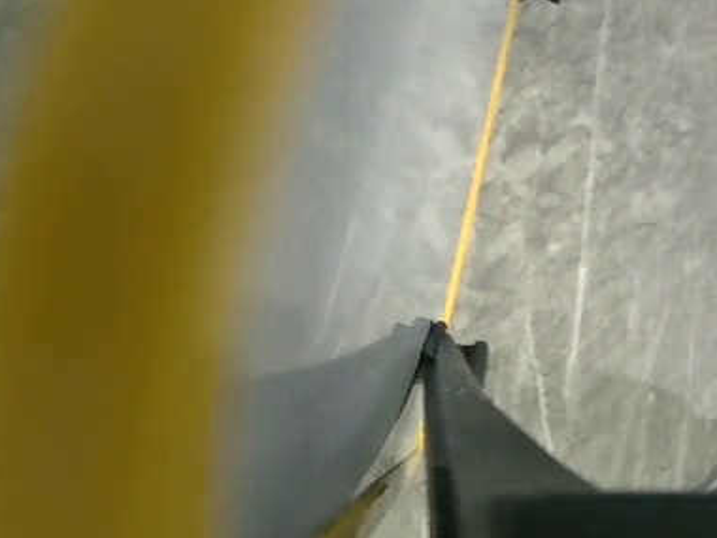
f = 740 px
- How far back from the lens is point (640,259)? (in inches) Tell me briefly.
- Along the camera's viewing axis, point (640,259) is 14.0 inches out.
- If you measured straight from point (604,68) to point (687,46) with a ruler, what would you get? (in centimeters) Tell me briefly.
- The vector from point (604,68) to point (687,46) has a length of 9.5 centimeters.
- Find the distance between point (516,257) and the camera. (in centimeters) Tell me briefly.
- From the viewpoint of this photo, point (516,257) is 28.5 centimeters away.
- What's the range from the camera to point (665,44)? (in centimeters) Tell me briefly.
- In camera coordinates, point (665,44) has a depth of 36.6 centimeters.
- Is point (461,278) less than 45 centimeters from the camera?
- Yep.
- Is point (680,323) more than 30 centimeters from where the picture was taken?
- Yep.
